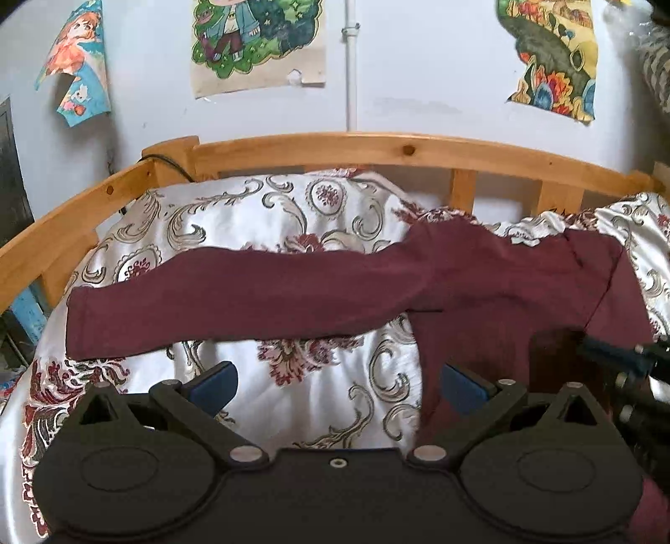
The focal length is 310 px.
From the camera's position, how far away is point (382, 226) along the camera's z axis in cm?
47.4

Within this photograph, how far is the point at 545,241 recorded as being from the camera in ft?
1.48

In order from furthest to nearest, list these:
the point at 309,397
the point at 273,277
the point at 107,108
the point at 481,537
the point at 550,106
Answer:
the point at 550,106 > the point at 107,108 > the point at 273,277 > the point at 309,397 > the point at 481,537

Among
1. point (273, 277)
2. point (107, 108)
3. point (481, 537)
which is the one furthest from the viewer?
point (107, 108)

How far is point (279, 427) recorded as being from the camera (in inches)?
10.21

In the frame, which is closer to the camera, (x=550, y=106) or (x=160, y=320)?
(x=160, y=320)

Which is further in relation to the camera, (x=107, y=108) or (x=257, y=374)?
(x=107, y=108)

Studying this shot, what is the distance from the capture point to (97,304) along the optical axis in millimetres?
241

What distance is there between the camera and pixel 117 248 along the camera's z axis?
0.31 m

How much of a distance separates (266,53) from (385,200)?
353 mm

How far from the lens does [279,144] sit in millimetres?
487

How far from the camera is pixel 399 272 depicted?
39.7 cm

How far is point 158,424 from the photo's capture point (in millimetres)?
78

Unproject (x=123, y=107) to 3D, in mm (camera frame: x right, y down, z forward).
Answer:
(-470, -395, 476)

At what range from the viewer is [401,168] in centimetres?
51.5

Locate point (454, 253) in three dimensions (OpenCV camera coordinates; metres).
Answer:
(0.168, -0.050, 0.433)

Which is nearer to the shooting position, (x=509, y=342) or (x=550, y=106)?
(x=509, y=342)

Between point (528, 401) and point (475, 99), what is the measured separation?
1.931ft

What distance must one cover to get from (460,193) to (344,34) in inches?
14.25

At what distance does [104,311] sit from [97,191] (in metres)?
0.22

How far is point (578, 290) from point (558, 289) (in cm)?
4.3

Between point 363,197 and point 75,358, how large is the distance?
17.22 inches

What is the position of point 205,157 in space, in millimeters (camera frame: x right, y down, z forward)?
(-239, -234, 491)
